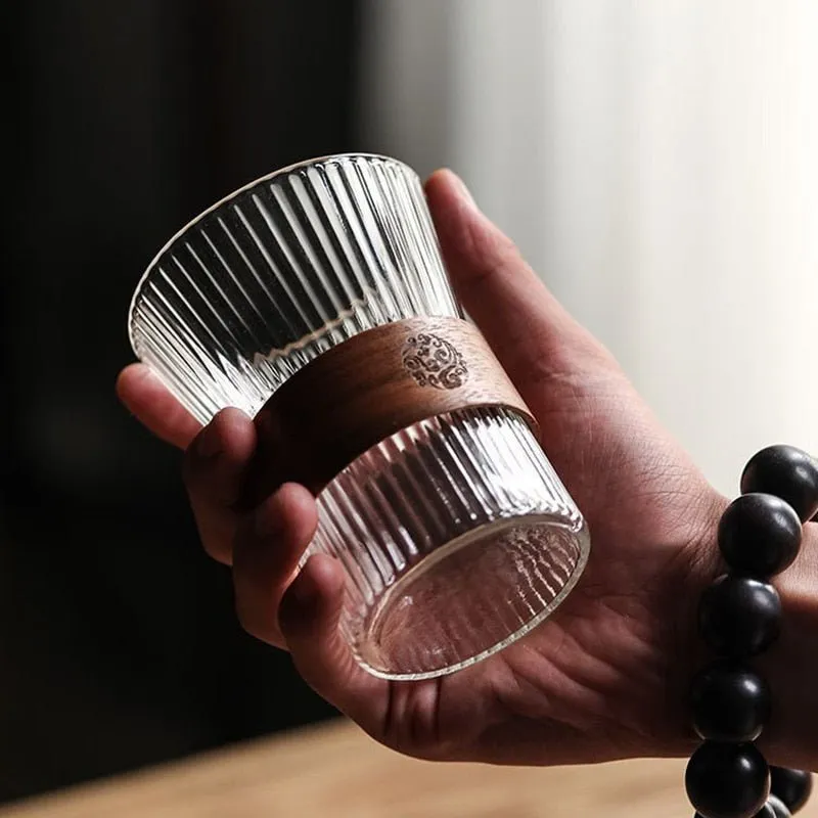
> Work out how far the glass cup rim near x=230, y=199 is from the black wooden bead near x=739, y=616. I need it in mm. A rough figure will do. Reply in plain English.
Around 163 millimeters.
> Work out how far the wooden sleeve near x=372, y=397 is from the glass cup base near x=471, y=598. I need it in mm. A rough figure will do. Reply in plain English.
Around 67 millimeters.
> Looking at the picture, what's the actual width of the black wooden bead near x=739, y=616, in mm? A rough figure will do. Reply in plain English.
21 millimeters wide.
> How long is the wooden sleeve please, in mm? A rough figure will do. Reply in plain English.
About 57 millimeters, I think.
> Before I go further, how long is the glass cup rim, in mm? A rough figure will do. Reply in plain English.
around 70 millimeters
